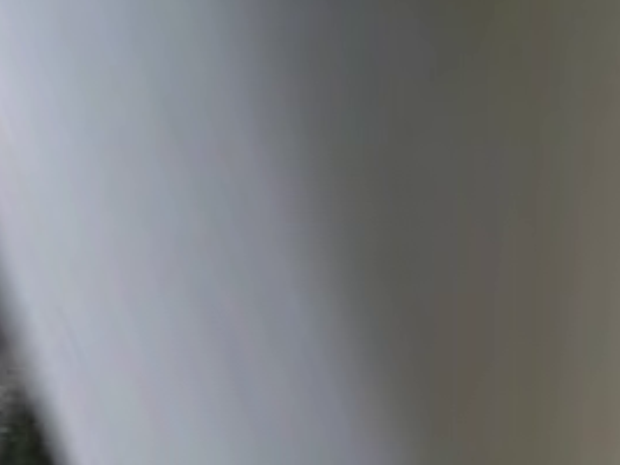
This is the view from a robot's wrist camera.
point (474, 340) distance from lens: 0.049 meters
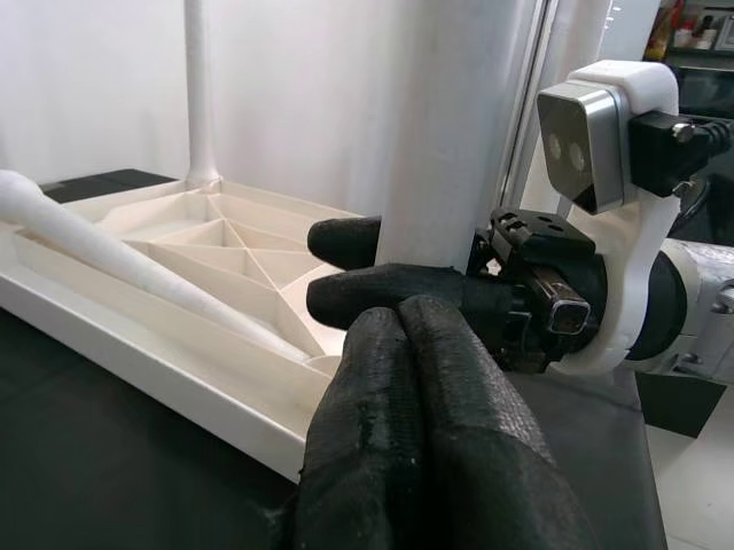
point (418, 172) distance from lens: 0.156 meters
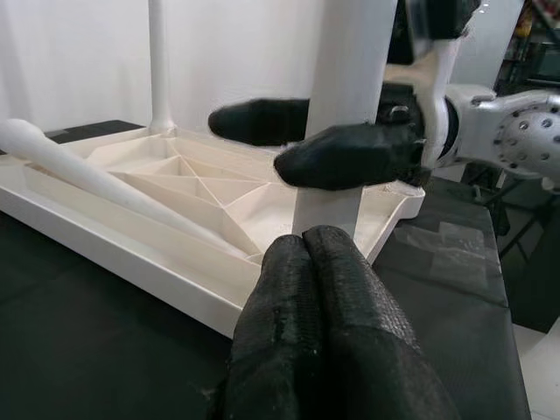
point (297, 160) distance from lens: 0.142 meters
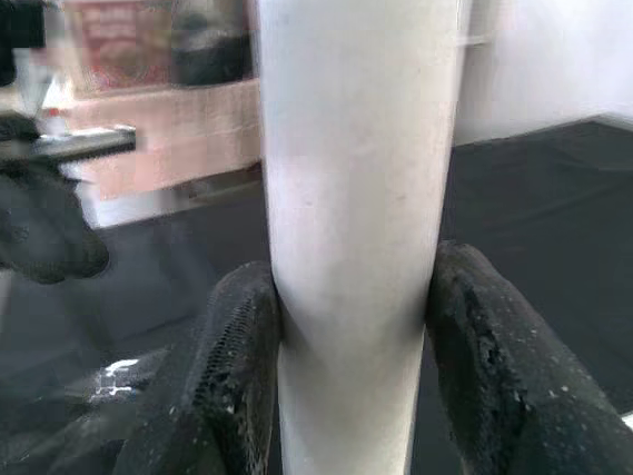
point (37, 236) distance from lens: 0.167 meters
